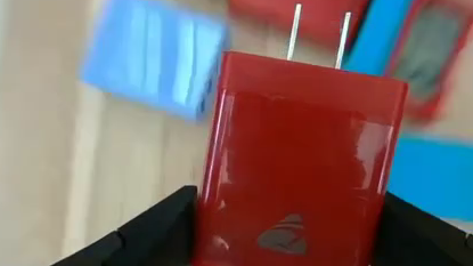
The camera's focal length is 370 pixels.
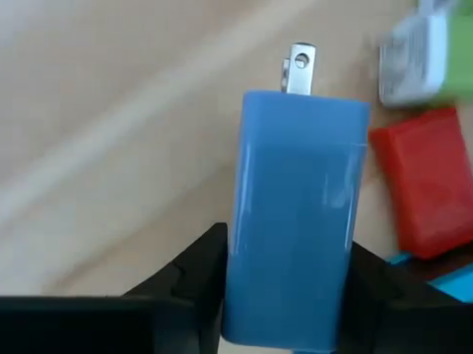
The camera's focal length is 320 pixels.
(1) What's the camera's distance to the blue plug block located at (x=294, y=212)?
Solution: 6.8 centimeters
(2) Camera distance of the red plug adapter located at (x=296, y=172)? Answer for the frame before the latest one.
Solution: 8.9 centimeters
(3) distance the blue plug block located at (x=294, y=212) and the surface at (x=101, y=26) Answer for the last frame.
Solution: 11.6 centimeters
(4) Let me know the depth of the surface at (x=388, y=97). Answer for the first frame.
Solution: 8.7 centimeters
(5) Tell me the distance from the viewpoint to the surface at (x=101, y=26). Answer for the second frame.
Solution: 13.1 centimeters
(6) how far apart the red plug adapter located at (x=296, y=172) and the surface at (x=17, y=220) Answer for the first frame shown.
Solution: 17.2 centimeters
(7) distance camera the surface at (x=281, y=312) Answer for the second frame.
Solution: 7.0 centimeters
